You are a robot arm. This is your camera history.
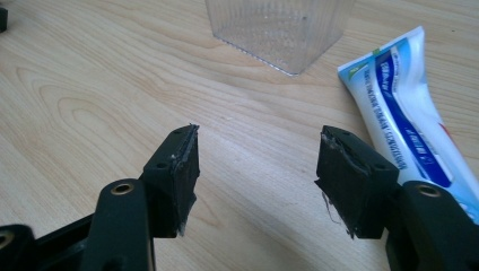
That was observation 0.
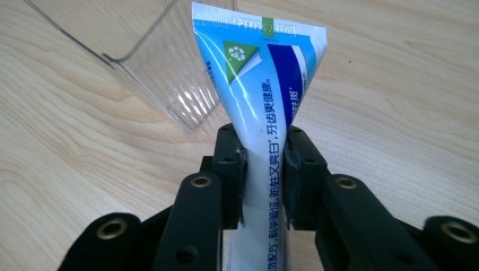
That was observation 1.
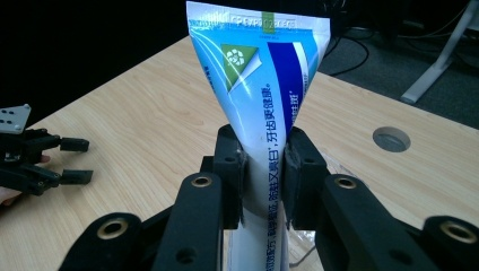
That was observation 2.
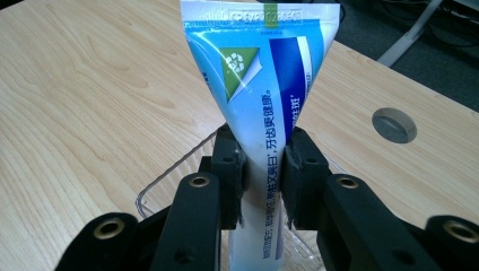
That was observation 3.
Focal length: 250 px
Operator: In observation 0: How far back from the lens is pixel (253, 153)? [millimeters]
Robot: 163 mm.
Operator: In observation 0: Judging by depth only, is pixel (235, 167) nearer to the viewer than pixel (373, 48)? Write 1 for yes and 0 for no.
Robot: 1
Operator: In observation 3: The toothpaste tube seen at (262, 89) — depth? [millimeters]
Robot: 83 mm.
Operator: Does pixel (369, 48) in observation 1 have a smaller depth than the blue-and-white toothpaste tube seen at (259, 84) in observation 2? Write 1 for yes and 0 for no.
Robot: 0
